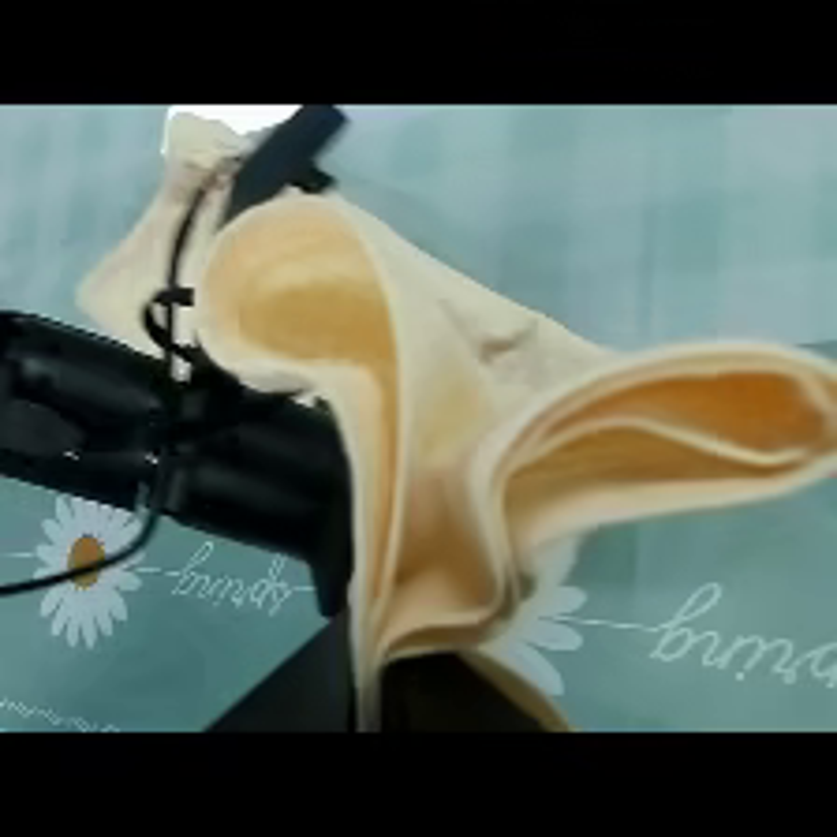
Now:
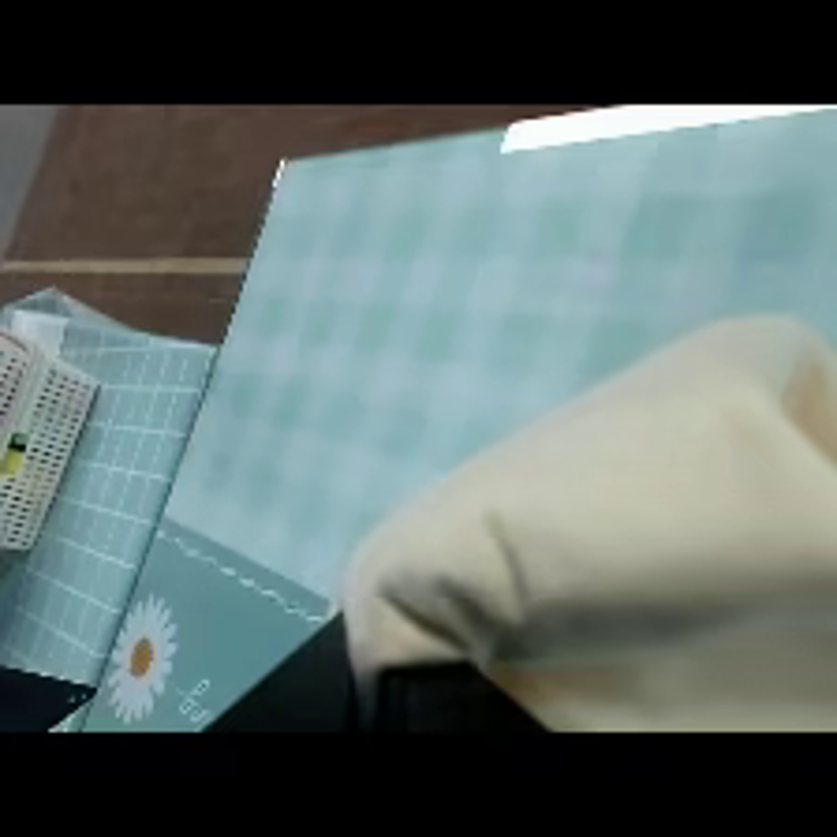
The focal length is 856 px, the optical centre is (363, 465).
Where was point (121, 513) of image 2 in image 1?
out of view
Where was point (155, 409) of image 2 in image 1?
out of view
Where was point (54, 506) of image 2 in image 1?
out of view
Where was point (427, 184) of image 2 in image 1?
out of view
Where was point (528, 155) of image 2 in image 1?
out of view
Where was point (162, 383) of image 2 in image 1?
out of view
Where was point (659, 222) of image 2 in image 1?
out of view
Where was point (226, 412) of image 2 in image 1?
out of view
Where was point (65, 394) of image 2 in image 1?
out of view
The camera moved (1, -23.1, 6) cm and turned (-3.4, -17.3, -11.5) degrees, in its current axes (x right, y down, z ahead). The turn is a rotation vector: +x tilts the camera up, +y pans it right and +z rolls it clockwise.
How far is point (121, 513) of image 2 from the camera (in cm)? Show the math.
Same point in image 1: out of view, so can't triangulate
Estimated depth ≈ 95.8 cm
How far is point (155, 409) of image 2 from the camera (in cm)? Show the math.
Same point in image 1: out of view, so can't triangulate
Estimated depth ≈ 96.3 cm
